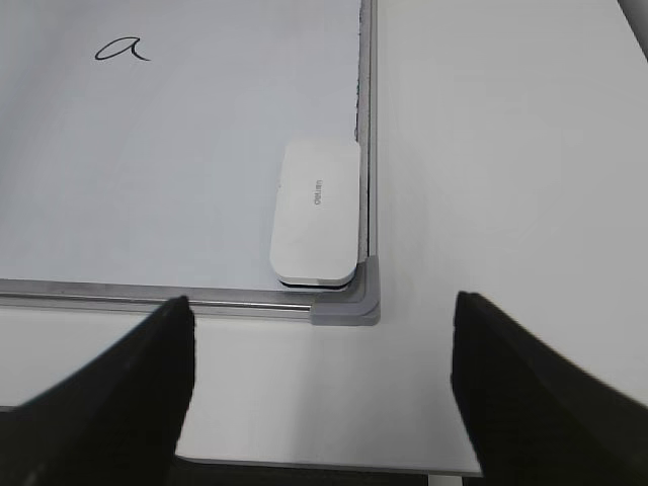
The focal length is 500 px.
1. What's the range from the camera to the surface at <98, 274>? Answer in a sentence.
From the lens, the surface at <98, 274> is about 14.3 inches away.
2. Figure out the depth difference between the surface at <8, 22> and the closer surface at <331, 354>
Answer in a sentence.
The offset in depth of the surface at <8, 22> relative to the surface at <331, 354> is 8.8 inches.
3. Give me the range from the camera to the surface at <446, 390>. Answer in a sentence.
The distance from the camera to the surface at <446, 390> comes out to 12.4 inches.
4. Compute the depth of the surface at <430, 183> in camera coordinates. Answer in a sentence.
The surface at <430, 183> appears at a camera distance of 16.1 inches.
